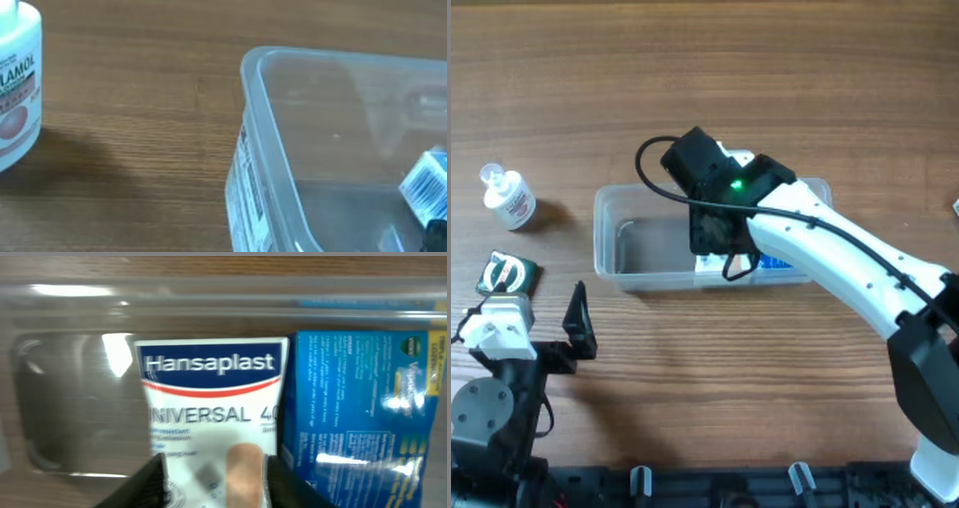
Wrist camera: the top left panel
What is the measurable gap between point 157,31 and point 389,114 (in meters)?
0.206

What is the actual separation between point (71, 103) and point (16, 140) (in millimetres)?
67

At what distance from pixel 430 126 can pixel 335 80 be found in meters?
0.078

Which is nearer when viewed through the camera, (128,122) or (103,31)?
(128,122)

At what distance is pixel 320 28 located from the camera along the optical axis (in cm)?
47.3

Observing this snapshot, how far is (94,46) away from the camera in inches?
15.09

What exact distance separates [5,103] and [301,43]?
0.279 meters

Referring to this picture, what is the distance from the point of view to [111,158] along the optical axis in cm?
31.0

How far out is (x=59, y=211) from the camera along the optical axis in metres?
0.275

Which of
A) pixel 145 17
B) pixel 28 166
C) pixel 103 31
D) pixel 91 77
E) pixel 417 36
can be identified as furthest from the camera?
pixel 417 36

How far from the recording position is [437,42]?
50.0 centimetres

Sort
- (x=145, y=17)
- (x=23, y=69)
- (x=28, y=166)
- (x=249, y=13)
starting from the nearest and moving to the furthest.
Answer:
(x=23, y=69), (x=28, y=166), (x=145, y=17), (x=249, y=13)

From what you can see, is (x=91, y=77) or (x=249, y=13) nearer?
(x=91, y=77)

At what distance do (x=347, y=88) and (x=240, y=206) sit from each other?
0.085 metres

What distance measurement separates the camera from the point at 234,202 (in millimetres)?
282

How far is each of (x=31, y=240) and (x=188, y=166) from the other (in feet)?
0.340

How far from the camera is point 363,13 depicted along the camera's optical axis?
0.514 m

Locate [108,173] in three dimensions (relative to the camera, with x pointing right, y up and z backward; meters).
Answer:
(-0.070, -0.028, -0.302)

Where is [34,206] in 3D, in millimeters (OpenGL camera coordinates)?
(-105, -44, -274)

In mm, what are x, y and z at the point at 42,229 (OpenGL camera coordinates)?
(-97, -55, -266)

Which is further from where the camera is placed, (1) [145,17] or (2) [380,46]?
(2) [380,46]

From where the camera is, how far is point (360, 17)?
0.504 metres

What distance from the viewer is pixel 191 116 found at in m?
0.352
